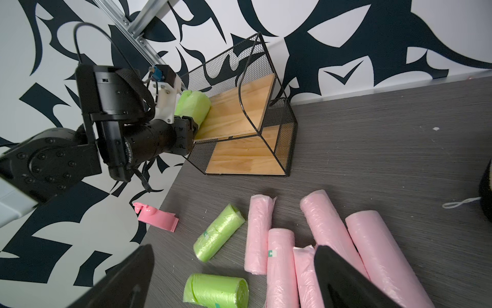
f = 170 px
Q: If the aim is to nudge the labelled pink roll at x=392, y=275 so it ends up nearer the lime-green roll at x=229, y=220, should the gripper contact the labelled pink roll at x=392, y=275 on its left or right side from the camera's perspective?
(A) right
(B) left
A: A
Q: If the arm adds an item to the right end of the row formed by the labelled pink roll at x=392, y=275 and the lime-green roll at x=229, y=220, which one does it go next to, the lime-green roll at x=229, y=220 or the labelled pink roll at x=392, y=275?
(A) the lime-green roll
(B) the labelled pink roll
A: B
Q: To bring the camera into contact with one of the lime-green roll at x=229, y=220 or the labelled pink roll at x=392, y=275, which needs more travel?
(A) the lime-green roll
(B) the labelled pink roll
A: A
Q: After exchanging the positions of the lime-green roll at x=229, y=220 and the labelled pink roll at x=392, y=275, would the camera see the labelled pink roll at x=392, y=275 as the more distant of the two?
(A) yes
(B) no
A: A
